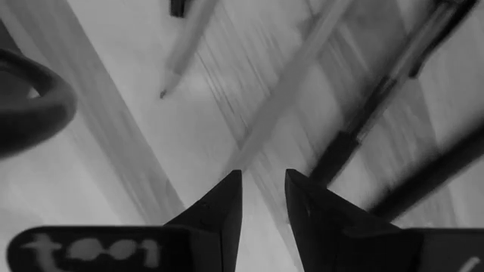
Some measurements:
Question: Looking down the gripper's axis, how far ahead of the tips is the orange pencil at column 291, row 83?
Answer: Ignoring sideways offset, the orange pencil at column 291, row 83 is ahead of the fingertips along the gripper's pointing direction by 0.7 in.

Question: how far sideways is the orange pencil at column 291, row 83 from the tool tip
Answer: Measured sideways from the fingers, the position of the orange pencil at column 291, row 83 is 0.5 in right.

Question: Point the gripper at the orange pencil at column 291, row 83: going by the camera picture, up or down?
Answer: To point right at the orange pencil at column 291, row 83, the image-frame shift for the gripper is up.

